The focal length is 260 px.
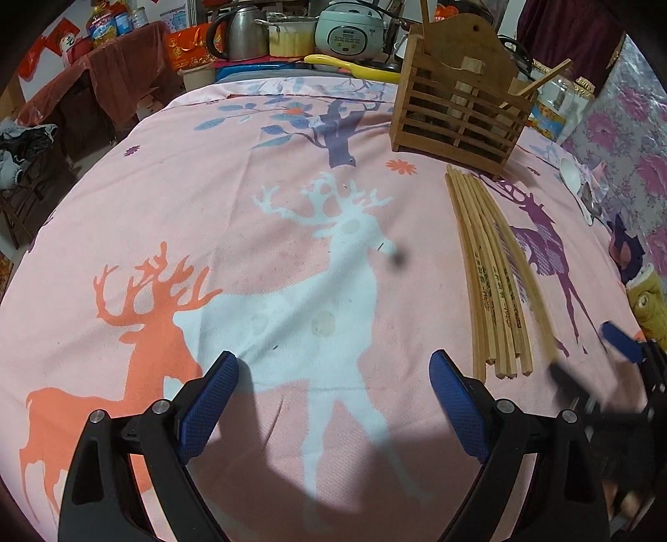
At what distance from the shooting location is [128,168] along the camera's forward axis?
0.651 feet

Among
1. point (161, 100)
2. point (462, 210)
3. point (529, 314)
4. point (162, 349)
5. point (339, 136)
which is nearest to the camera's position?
point (162, 349)

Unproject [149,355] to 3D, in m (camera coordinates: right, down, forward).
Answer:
(-0.099, 0.038, 0.107)

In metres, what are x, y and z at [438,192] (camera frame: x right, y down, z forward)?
(0.095, -0.084, 0.211)

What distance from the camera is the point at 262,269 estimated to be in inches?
5.71

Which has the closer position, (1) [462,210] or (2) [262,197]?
(2) [262,197]

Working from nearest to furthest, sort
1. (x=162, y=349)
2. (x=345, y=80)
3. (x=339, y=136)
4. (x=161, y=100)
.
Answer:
(x=162, y=349), (x=339, y=136), (x=345, y=80), (x=161, y=100)

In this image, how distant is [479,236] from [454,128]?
13.3cm

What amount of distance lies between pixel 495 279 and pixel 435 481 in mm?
139

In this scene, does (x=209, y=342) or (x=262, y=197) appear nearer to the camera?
(x=209, y=342)

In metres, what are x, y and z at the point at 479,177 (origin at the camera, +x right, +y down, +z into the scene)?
(0.168, -0.124, 0.247)

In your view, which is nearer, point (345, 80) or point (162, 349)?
point (162, 349)

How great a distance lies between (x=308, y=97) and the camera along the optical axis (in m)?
0.322

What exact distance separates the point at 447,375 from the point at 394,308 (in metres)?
0.054

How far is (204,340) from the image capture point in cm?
11.8

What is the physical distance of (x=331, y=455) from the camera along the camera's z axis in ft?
0.318

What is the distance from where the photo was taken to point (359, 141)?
24.3 centimetres

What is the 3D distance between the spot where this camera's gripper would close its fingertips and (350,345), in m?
0.010

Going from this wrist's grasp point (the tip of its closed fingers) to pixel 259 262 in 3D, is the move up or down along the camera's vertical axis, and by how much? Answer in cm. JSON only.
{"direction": "up", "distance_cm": 4.7}

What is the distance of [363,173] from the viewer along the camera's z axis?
8.19 inches

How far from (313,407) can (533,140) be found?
26.78 inches

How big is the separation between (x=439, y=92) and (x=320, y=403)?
0.926 feet

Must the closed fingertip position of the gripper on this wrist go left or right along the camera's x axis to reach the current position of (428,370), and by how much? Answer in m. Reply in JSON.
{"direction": "right", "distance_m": 0.048}

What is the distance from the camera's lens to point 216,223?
160 millimetres

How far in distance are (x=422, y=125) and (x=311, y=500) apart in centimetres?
31.4

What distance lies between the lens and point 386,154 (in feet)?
0.771

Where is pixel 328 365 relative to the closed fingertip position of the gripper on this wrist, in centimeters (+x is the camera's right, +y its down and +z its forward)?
(-0.3, 0.5, -1.0)
